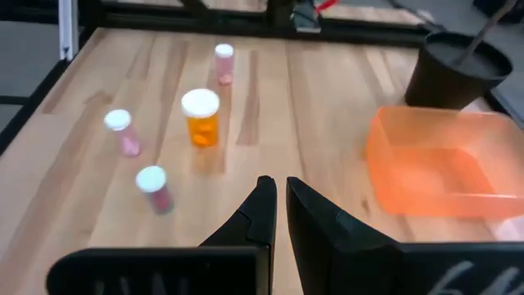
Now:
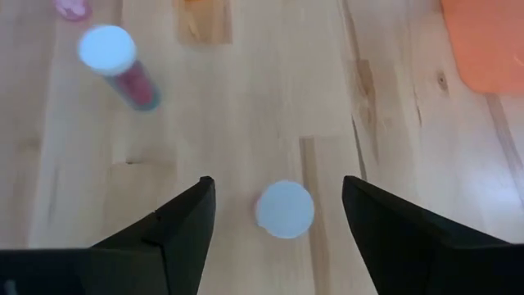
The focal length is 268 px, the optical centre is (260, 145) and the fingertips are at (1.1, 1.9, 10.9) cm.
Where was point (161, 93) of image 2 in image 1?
[175, 204]
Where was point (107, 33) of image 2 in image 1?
[152, 170]
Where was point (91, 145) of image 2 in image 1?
[123, 234]
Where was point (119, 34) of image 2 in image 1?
[160, 172]
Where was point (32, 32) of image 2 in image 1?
[103, 163]
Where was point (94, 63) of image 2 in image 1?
[143, 186]
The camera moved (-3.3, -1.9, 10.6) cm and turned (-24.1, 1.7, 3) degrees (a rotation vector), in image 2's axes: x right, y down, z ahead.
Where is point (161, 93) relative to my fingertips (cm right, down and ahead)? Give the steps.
Match in image 1: (175, 204)
Lens distortion: small
Without the rotation = (175, 204) rotated by (24.1, -1.7, -3) degrees = (167, 94)
Parallax in x = 167 − 161 = 6 px, too small to triangulate
Estimated depth ≈ 19.4 cm
Right of the camera = (x − centre x) × depth ÷ focal length = (161 − 260) × 19.4 ÷ 268 = -7.2 cm
Down from the camera = (y − centre y) × depth ÷ focal length = (93 − 145) × 19.4 ÷ 268 = -3.8 cm
Offset = (right, down, depth) − fingertips = (-7.2, -3.8, 19.4) − (1.1, 1.9, 10.9) = (-8.3, -5.7, 8.5) cm
Between the fingers? no
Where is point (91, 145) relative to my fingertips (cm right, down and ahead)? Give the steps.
Match in image 1: (123, 234)
Lens distortion: small
Without the rotation = (123, 234) rotated by (24.1, -1.7, -3) degrees = (122, 126)
Parallax in x = 122 − 91 = 31 px
Pixels from centre = 122 − 260 = -138 px
Depth = (focal length × move right − pixels from centre × move ahead) ÷ parallax = (268 × (-3.3) − (-138) × 10.6) ÷ 31 = (-884.4 − (-1462.8)) ÷ 31 = 578.4 ÷ 31 = 18.7 cm
Right of the camera ≈ -12.0 cm
Down from the camera ≈ 0.0 cm
Offset = (right, down, depth) − fingertips = (-12.0, 0.0, 18.7) − (1.1, 1.9, 10.9) = (-13.1, -1.9, 7.8) cm
Between the fingers? no
